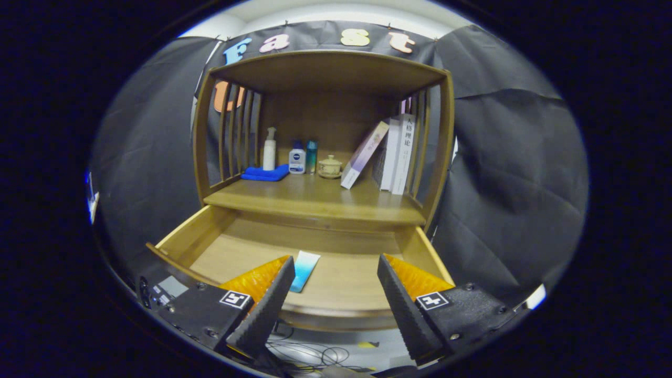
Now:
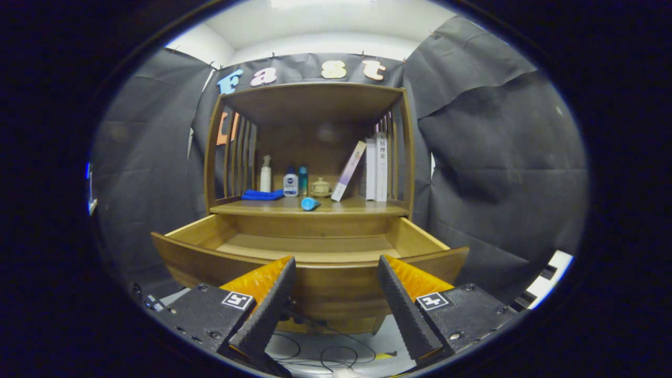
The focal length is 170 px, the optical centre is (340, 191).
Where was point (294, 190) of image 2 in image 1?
[300, 167]
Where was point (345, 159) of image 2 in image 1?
[362, 137]
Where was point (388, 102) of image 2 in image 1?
[423, 82]
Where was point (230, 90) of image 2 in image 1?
[236, 58]
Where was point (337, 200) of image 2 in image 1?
[347, 188]
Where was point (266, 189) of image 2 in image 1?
[270, 164]
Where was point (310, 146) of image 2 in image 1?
[322, 118]
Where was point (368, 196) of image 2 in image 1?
[383, 186]
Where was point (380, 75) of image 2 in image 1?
[408, 49]
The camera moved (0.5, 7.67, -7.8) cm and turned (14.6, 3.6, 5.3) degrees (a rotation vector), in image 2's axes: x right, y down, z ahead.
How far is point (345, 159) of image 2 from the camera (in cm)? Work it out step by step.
In image 1: (362, 137)
Lens distortion: too large to triangulate
Depth ≈ 72.7 cm
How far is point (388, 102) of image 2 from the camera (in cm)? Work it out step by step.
In image 1: (423, 82)
Lens distortion: too large to triangulate
Depth ≈ 45.4 cm
